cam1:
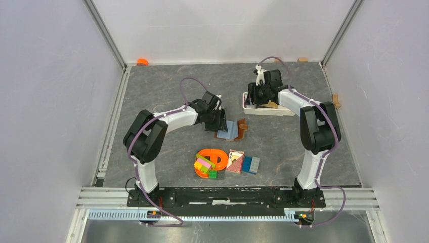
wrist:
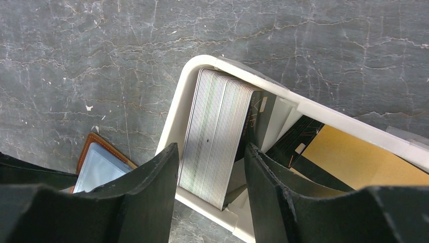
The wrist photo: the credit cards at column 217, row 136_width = 3.4 centimeters
